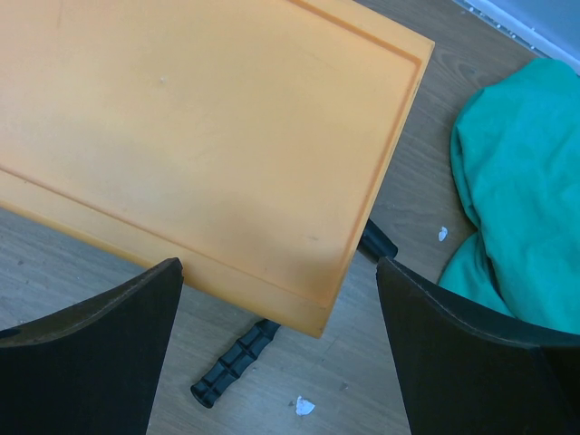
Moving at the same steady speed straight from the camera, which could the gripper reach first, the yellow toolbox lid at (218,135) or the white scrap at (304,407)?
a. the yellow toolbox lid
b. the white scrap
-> a
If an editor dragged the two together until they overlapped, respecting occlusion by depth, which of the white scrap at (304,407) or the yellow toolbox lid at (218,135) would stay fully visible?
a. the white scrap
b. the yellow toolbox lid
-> b
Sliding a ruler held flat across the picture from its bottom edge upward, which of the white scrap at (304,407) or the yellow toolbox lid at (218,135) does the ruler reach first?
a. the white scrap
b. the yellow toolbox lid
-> a
